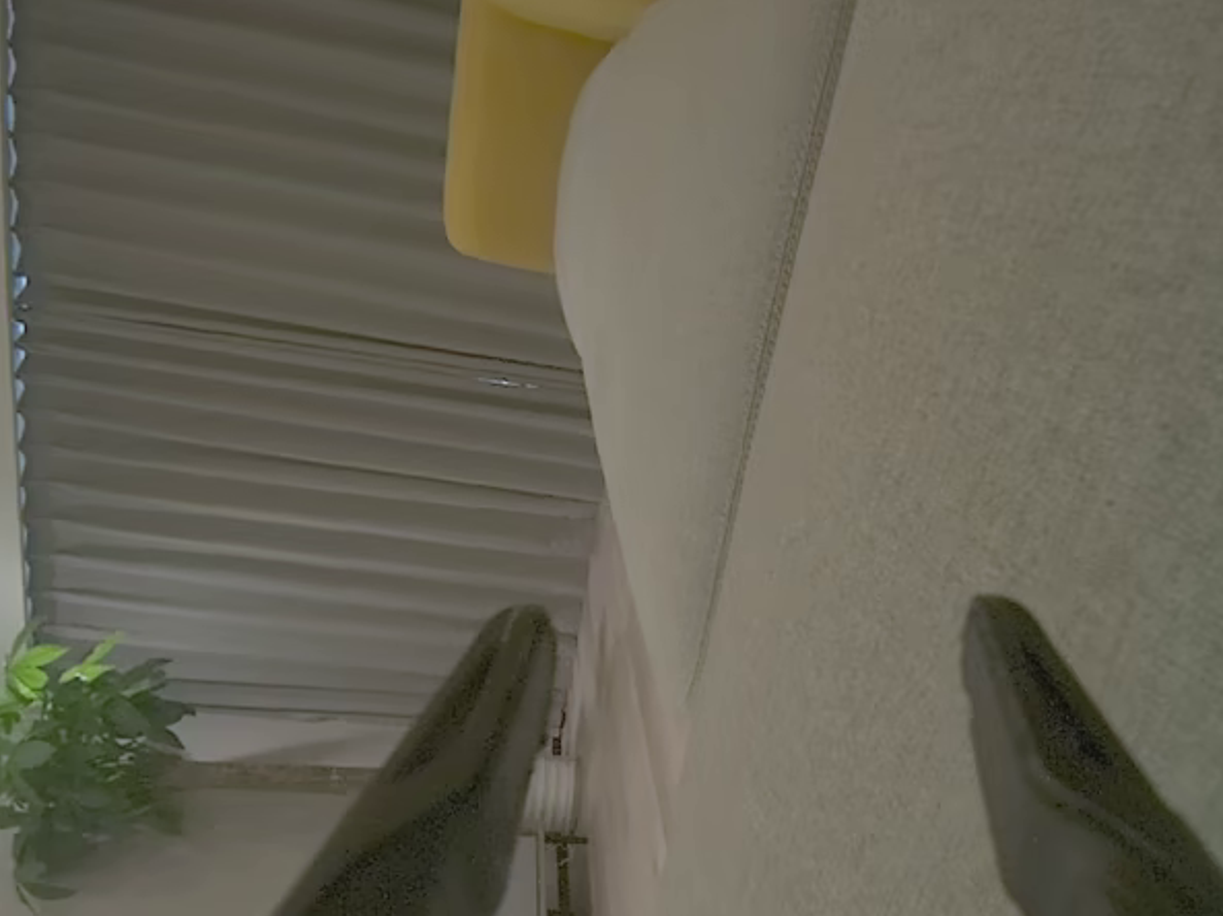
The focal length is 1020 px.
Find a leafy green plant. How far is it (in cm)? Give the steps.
Location: (60, 749)
Opposite edges: (53, 898), (81, 650)
Apparent span = sqrt((81 - 53)**2 + (898 - 650)**2) = 250 px
Real span ~ 77.4 cm
Distance = focal length * real span / apparent span = 1020 * 77.4 / 250 = 315.8 cm
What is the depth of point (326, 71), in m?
3.29
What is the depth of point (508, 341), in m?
3.71
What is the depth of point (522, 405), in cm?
381.1
